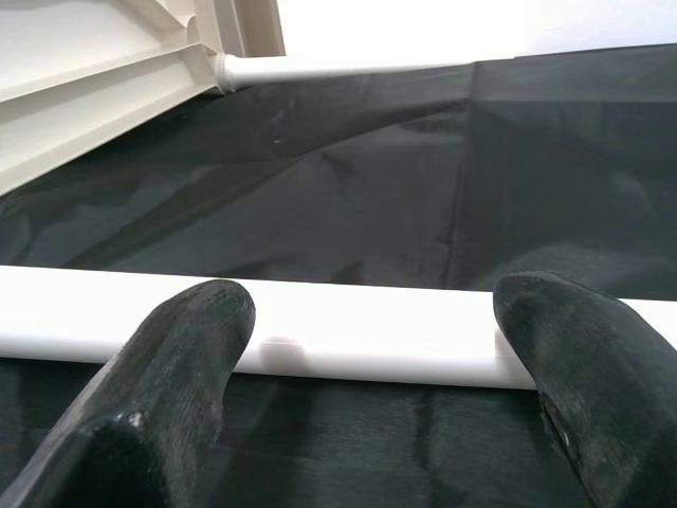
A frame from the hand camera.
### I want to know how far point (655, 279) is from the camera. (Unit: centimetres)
Depth: 14.6 cm.

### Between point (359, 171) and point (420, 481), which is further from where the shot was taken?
Point (359, 171) is deeper.

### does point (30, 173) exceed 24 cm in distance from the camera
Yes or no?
Yes.

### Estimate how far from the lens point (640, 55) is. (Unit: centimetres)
Approximately 39.8 cm.

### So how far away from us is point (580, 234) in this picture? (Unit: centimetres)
17.5 cm from the camera.

